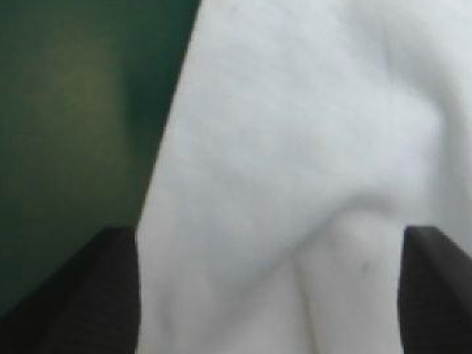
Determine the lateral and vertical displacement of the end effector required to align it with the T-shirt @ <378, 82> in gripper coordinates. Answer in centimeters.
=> 2.2 right, 2.8 up
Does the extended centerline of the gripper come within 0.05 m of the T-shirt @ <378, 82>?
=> Yes.
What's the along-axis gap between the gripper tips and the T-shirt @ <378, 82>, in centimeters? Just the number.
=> 2.6
